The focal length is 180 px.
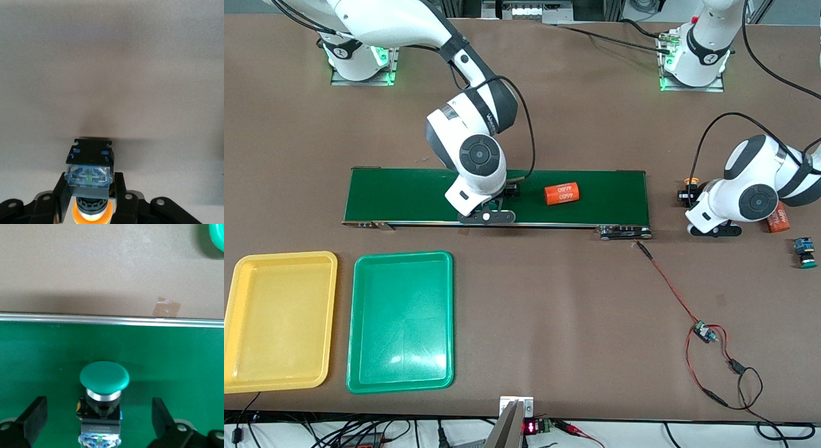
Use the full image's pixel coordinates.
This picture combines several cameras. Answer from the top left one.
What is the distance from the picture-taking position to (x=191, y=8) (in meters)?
0.106

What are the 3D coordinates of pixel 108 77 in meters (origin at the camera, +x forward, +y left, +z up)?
(0.128, 0.003, 0.025)

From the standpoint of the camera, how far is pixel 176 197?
199 mm

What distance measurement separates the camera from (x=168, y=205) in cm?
10.6

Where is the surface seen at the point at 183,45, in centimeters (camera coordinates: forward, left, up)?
(11.7, -4.5, 4.2)

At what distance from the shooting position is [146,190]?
0.636ft

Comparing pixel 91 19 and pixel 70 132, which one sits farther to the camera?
pixel 70 132

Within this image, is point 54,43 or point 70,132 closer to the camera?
point 54,43

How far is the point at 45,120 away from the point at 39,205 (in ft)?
0.217

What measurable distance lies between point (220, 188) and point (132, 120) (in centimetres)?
12.8

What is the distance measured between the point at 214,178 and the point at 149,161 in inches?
2.74

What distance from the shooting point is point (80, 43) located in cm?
11.6

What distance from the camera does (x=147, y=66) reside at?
0.407 feet

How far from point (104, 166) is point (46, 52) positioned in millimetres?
88

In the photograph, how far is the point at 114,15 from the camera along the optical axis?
10.8 cm

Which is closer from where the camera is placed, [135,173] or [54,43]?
[54,43]

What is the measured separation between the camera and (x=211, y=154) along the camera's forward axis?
16.6 cm
